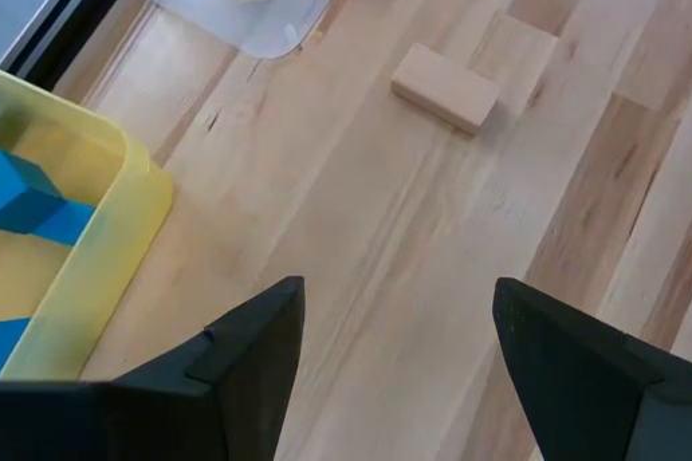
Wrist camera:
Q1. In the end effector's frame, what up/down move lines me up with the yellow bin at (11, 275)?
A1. down: 61 mm

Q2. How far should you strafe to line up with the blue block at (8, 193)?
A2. left: 193 mm

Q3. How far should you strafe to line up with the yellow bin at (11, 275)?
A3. left: 223 mm

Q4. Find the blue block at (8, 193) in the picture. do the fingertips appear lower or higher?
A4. lower

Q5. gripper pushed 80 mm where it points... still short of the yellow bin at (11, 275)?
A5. yes

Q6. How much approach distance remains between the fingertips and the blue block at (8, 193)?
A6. 113 mm

